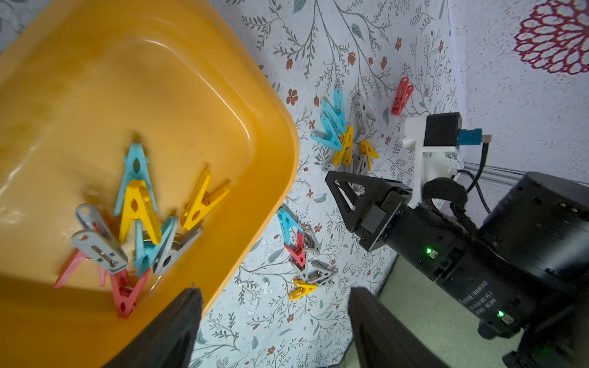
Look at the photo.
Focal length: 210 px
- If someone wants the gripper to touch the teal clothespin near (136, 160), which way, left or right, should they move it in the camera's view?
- Left
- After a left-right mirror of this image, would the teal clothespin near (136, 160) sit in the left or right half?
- Right
